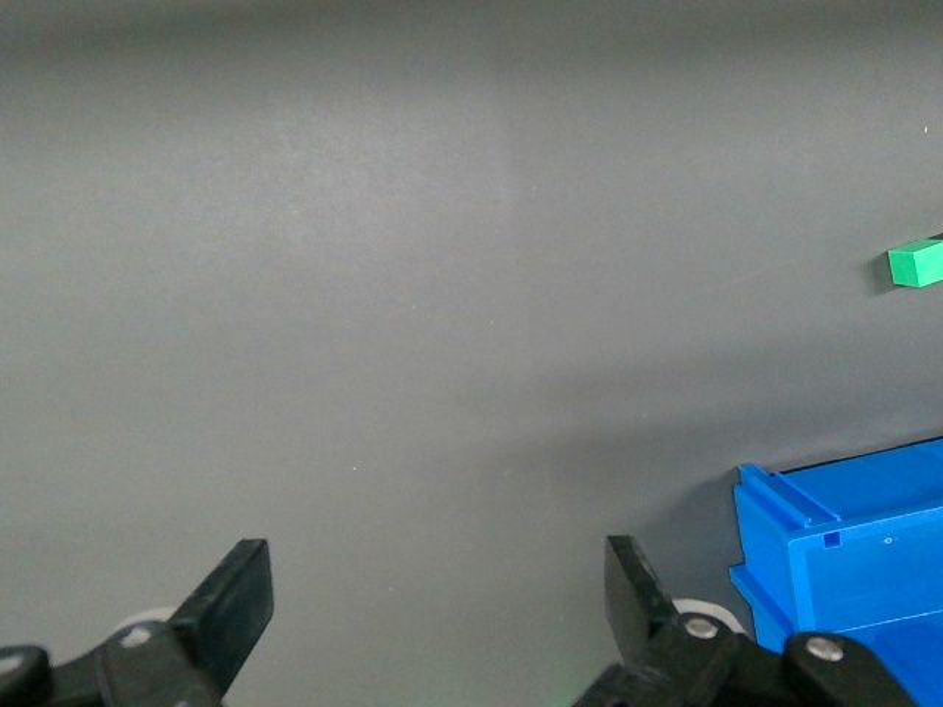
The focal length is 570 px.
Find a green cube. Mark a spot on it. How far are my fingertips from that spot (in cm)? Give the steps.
Where the fingertips would meet: pixel (440, 575), depth ≈ 16.4 cm
Green cube: pixel (915, 261), depth ≈ 53.2 cm
Forward = object depth - fingertip depth = 53.2 - 16.4 = 36.8 cm
Right of the fingertips ≈ 42.4 cm
Down from the fingertips ≈ -15.5 cm
Distance = sqrt(forward^2 + right^2 + down^2) = sqrt(36.8^2 + 42.4^2 + (-15.5)^2) = 58.2 cm
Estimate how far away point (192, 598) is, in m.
0.121
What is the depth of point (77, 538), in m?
0.618
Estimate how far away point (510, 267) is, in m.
0.564
